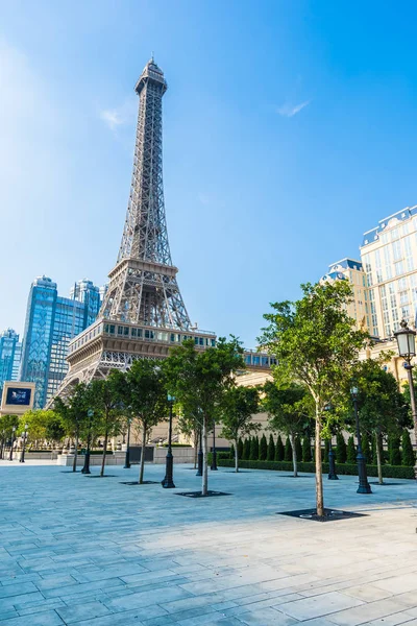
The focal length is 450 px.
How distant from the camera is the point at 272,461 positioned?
39.7 meters

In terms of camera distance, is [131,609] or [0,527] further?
[0,527]

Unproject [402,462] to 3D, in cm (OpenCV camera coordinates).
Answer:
(1288, 991, 3003)

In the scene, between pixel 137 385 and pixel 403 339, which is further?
pixel 137 385

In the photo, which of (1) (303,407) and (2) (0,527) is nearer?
(2) (0,527)

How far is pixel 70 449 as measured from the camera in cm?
6091

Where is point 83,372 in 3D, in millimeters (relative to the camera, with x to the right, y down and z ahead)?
(-21383, 10289, 77812)

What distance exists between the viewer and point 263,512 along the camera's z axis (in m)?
14.4

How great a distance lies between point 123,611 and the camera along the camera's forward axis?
19.6ft

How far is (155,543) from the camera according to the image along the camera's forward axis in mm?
9977

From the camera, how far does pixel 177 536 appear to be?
10.7 meters

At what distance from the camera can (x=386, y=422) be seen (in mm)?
23938

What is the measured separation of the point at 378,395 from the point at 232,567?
57.5ft

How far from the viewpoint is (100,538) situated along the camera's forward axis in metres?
10.5

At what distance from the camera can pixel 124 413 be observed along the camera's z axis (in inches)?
1107

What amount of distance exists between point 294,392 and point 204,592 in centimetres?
2642

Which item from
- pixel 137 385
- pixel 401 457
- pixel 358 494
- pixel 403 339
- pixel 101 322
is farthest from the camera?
pixel 101 322

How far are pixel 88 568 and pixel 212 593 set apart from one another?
8.67ft

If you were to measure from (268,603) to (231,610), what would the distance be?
575mm

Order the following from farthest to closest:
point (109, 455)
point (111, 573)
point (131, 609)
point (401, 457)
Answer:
point (109, 455) → point (401, 457) → point (111, 573) → point (131, 609)

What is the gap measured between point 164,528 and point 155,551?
259cm

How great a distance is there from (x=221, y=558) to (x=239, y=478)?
73.0ft

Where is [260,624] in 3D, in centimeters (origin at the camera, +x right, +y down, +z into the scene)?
(63, 378, 551)
